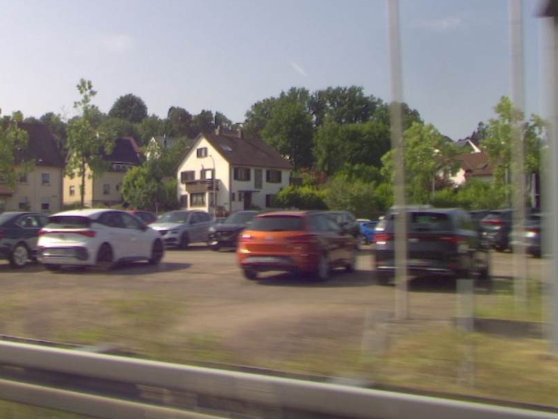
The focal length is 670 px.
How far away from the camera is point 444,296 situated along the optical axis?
1242cm

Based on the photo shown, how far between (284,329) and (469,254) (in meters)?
4.62

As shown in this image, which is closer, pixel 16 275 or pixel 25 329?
pixel 25 329

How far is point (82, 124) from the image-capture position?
57.0 metres

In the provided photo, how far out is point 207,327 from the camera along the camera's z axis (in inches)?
375

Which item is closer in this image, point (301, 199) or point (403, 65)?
point (403, 65)

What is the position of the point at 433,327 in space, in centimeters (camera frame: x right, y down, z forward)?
(191, 144, 919)

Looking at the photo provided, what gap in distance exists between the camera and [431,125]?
6127 centimetres

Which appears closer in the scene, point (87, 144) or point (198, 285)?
point (198, 285)

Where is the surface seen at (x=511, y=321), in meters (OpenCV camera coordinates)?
(2.60, 1.24, 8.51)

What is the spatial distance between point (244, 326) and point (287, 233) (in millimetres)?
4443

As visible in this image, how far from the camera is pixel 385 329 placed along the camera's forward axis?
9223 millimetres

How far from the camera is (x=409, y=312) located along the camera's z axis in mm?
9605

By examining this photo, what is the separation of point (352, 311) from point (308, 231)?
3.44 metres

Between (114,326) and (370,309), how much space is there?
3.90m

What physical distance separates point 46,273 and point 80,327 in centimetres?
705

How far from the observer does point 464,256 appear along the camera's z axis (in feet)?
41.5

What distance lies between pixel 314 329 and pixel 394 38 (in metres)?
3.91

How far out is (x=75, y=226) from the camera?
15.9 meters

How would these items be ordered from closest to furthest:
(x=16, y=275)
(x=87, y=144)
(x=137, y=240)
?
(x=16, y=275), (x=137, y=240), (x=87, y=144)

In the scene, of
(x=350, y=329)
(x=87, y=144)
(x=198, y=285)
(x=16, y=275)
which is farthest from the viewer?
(x=87, y=144)

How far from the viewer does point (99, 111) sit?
2180 inches

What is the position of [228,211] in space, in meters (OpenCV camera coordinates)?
(-5.43, 0.25, 71.69)
